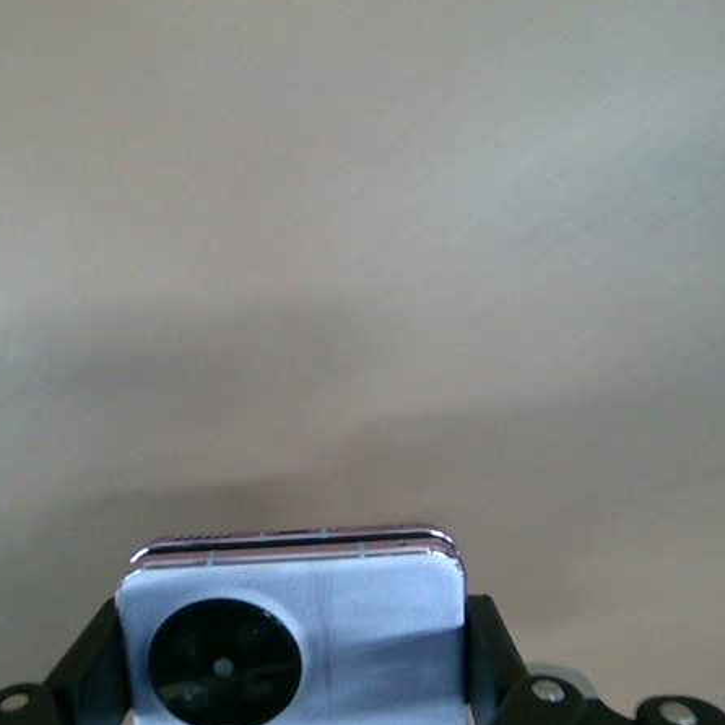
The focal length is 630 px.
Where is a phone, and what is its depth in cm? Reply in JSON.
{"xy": [290, 651], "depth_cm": 12.9}
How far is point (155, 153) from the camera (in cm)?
20.9
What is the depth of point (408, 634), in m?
0.13
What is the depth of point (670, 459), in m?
0.23
